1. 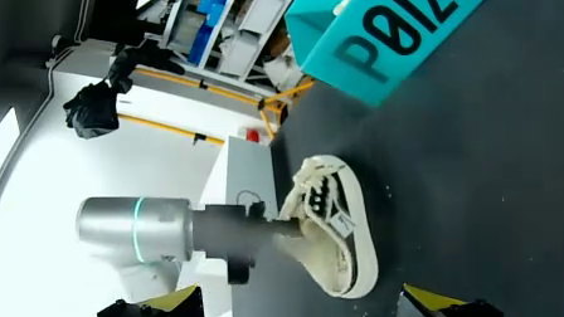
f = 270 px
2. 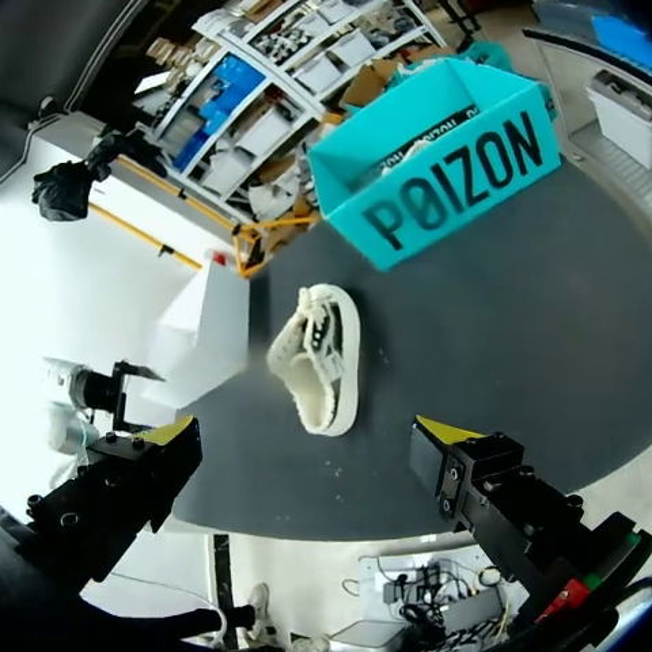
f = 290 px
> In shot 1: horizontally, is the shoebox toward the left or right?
right
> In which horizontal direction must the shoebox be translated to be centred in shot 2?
left
